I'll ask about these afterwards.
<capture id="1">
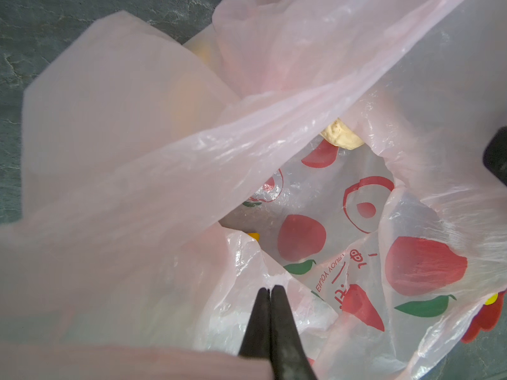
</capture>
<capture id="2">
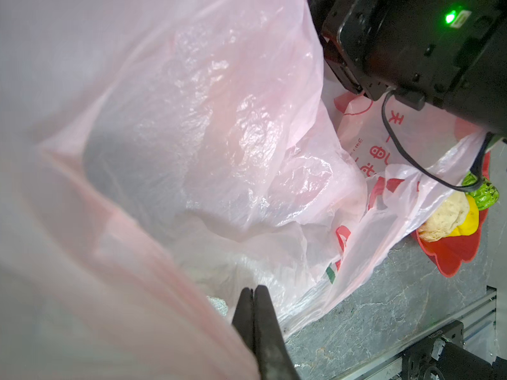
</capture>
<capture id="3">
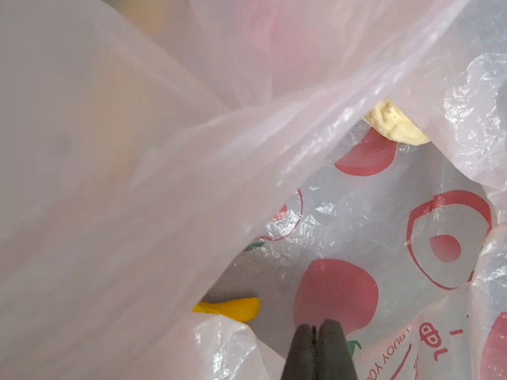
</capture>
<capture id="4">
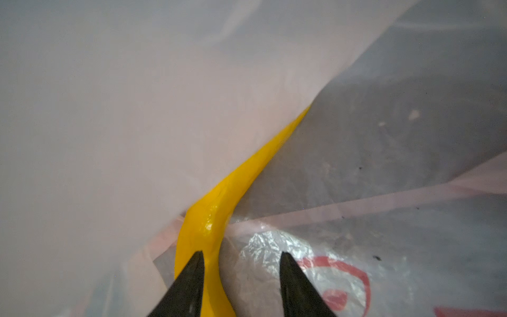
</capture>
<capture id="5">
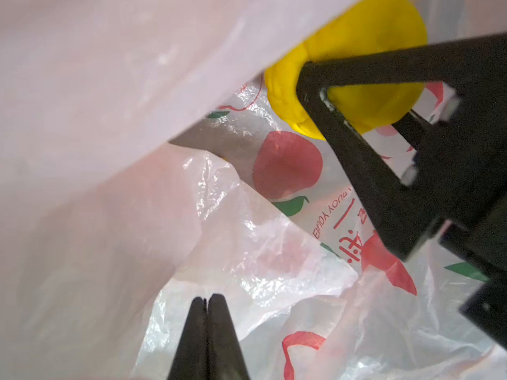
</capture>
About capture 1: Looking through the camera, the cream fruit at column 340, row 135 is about 21.5 centimetres away.
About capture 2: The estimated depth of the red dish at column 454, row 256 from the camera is 32.3 centimetres.
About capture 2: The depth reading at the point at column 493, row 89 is 10.0 centimetres.
